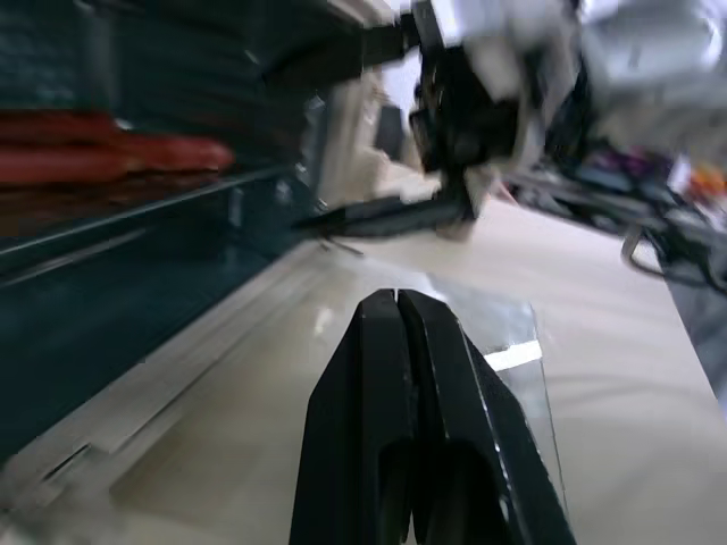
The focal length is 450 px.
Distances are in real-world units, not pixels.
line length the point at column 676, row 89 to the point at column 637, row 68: 2.1cm.
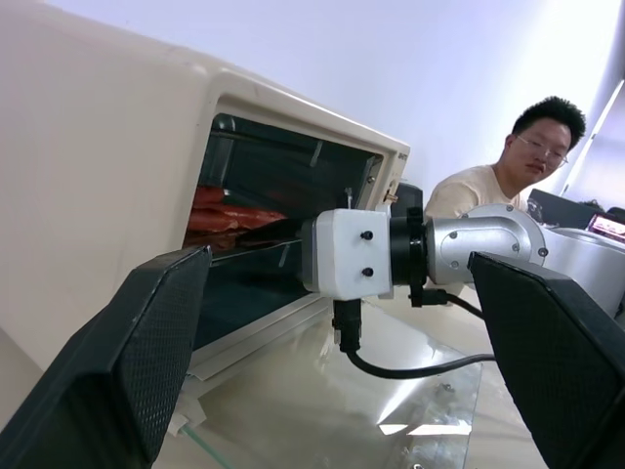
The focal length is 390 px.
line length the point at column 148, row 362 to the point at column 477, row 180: 123.1cm.
